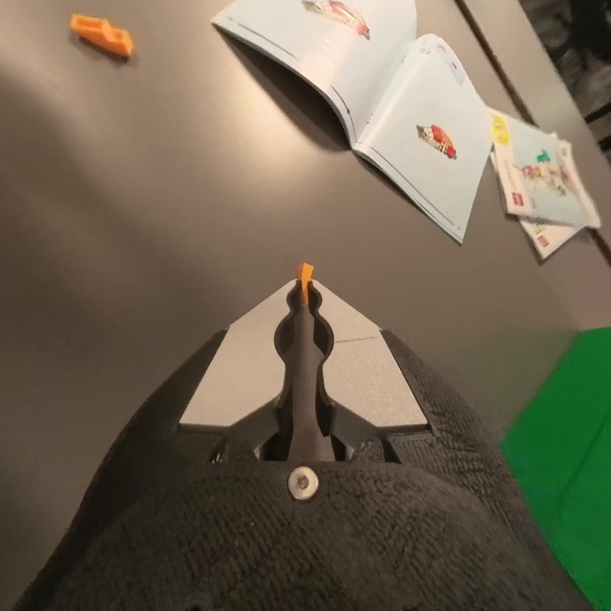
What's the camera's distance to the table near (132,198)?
13.3 centimetres.

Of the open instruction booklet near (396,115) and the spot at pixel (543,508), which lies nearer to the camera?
The spot at pixel (543,508).

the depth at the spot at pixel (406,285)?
19.7 centimetres.

